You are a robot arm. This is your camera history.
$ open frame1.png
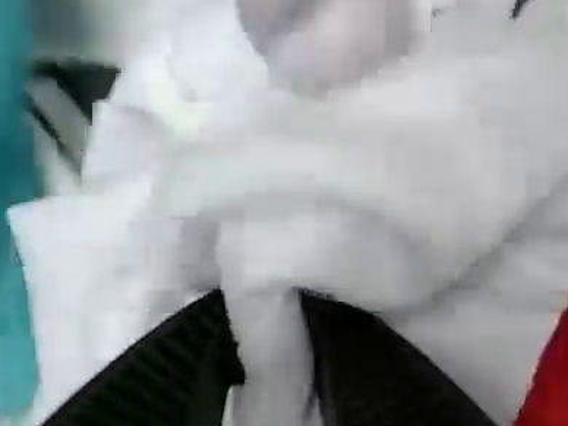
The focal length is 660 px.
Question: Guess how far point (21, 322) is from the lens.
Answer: 19.6 cm

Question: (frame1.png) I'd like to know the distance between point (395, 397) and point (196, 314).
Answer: 4.0 cm

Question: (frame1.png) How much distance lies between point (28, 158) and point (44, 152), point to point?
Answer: 0.4 cm

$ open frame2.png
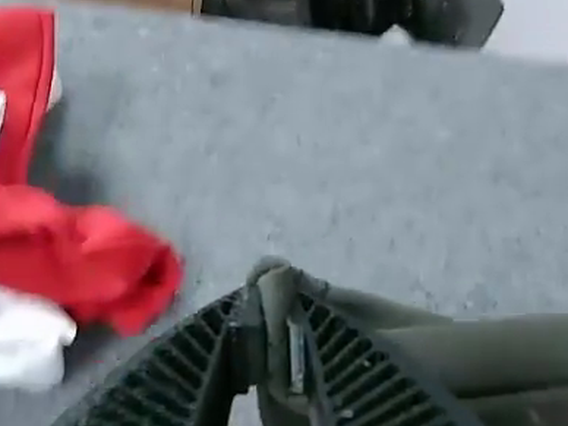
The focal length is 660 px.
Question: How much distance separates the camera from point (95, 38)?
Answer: 54.6 cm

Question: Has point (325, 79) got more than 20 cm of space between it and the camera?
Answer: yes

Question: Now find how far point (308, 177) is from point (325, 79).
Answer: 11.0 cm

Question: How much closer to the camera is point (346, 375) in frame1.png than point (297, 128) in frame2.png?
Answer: 41.2 cm

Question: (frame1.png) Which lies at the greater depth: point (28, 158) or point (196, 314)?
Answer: point (28, 158)

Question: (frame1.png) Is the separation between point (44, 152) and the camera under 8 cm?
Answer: no

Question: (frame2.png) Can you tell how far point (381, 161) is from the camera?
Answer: 50.6 cm

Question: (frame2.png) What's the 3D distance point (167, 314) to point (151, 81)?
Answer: 20.7 cm

